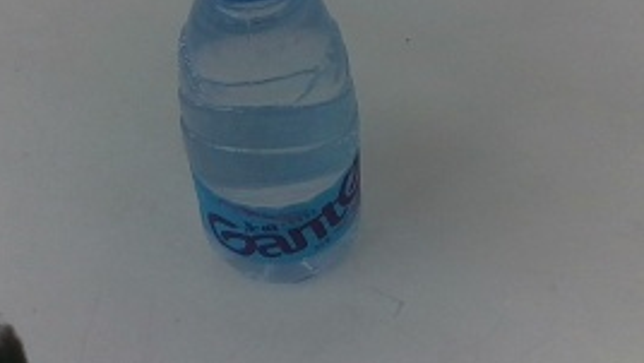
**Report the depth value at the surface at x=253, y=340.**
Approx. 17.2 inches.

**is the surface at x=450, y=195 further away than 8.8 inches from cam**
Yes.

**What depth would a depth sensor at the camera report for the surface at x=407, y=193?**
Approx. 18.9 inches.

